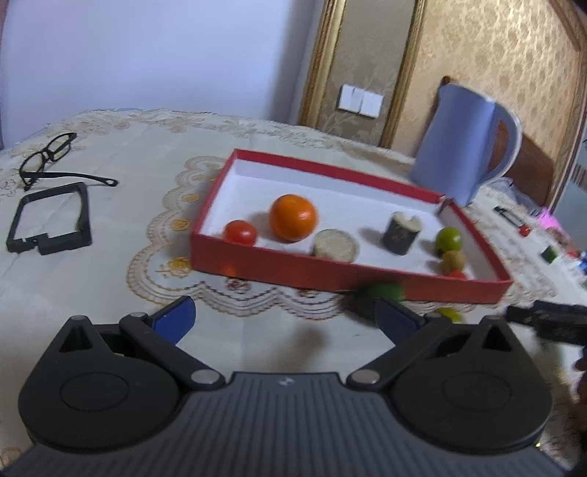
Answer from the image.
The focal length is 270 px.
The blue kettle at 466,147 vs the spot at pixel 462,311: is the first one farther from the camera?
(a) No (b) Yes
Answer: (b)
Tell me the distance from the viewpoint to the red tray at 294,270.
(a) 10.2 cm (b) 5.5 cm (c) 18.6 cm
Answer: (c)
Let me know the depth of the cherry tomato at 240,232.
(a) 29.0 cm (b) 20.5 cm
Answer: (b)
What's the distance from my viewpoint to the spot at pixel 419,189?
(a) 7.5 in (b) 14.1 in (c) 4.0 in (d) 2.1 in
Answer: (b)
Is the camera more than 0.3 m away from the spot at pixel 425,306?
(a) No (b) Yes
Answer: (a)
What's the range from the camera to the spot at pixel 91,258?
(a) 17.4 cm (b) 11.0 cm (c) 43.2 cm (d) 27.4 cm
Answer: (a)
